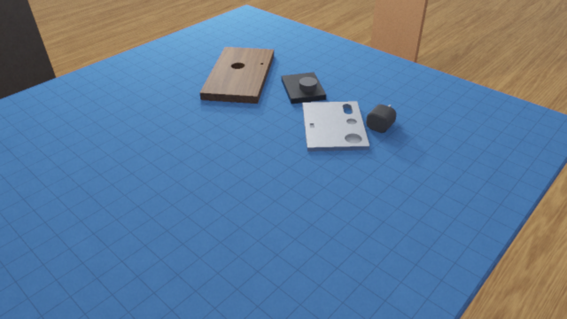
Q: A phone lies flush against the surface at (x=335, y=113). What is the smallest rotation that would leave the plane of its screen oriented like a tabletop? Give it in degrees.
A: 0
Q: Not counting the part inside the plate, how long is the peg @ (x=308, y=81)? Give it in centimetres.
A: 1.5
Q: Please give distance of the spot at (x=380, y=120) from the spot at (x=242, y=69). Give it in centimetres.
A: 35.0
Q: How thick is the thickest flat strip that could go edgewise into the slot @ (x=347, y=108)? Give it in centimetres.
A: 1.8
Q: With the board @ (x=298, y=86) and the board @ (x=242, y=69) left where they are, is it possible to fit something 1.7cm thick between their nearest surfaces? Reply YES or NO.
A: YES.
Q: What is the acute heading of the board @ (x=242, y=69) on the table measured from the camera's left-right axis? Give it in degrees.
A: 82
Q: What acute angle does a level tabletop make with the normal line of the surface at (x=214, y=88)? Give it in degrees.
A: 90
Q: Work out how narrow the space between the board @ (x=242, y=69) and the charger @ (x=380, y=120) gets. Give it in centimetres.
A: 22.6
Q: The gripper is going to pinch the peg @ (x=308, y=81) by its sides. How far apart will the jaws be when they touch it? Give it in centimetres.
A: 3.7
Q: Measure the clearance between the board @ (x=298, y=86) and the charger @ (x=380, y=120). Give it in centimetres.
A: 11.3
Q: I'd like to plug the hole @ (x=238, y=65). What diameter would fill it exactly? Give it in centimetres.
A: 3.2
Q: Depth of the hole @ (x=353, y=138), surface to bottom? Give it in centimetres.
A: 0.8
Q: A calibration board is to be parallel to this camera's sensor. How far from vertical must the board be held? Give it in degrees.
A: 39
